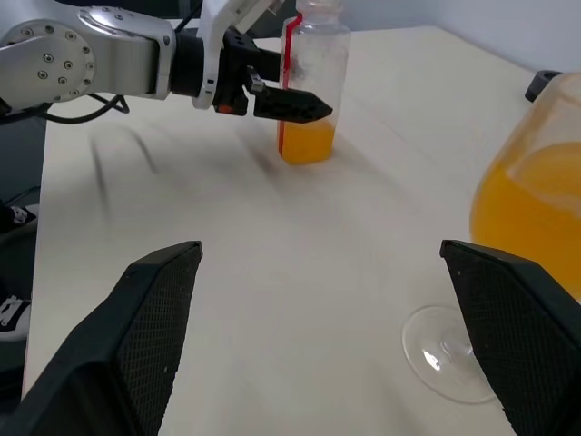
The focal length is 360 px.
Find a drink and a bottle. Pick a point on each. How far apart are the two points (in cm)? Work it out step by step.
Drink: at (307, 143), depth ≈ 36.9 cm
Bottle: at (315, 40), depth ≈ 30.4 cm
Offset across the image ≈ 7.5 cm
Depth offset = 36.9 − 30.4 = 6.5 cm
Total distance = √(offset across the image² + depth offset²) = √(7.5² + 6.5²) = 9.9 cm
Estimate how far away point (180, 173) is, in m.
0.367
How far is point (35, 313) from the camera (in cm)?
24.8
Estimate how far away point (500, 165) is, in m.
0.152
